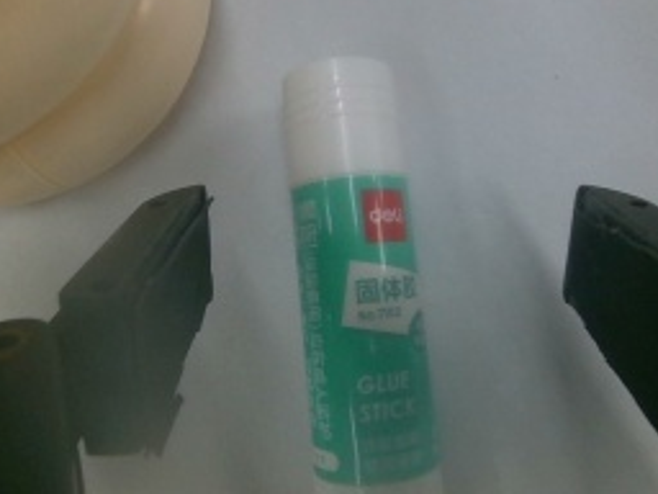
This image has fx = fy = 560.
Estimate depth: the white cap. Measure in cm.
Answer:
11.3 centimetres
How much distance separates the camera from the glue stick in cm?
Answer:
10.3 centimetres
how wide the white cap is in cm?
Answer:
2.3 centimetres
